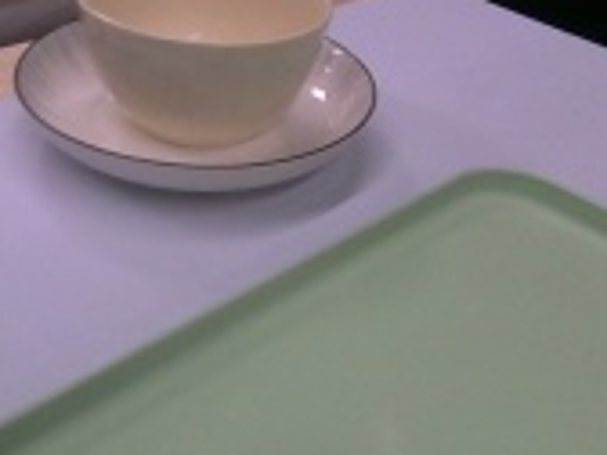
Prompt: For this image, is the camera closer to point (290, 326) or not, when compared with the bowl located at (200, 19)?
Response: Yes

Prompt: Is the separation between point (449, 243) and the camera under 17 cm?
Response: No

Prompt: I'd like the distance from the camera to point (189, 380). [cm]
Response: 26.0 cm

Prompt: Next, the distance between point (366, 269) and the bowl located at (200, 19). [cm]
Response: 17.7 cm

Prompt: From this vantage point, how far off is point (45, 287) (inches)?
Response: 11.6 in

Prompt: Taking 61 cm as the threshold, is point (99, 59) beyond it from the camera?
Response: No

